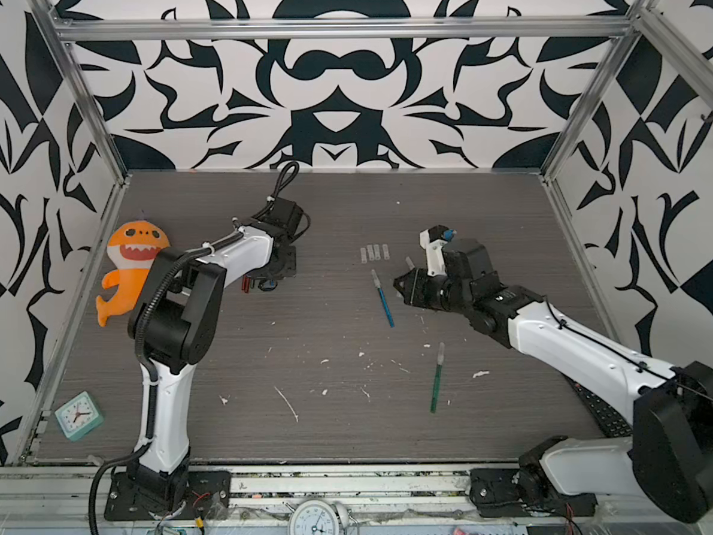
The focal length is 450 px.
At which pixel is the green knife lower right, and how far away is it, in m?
(440, 357), 0.897 m
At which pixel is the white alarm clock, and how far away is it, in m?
(318, 527), 0.689 m
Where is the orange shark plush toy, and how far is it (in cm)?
(132, 248), 95.9 cm
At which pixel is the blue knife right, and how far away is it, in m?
(386, 308), 0.976 m
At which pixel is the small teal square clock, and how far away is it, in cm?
(79, 417), 81.4 cm
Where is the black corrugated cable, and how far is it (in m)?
(141, 444), 0.634 m
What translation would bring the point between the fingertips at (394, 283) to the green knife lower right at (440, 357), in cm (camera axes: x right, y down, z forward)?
9.7, 15.0, 2.6
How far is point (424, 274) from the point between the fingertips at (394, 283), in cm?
10.7
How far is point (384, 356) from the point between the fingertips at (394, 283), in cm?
15.7
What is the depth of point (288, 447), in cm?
80.8
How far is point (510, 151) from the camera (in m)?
1.215
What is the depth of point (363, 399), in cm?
85.7
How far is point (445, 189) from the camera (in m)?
1.224
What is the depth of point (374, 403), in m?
0.857
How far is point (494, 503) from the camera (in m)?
0.742
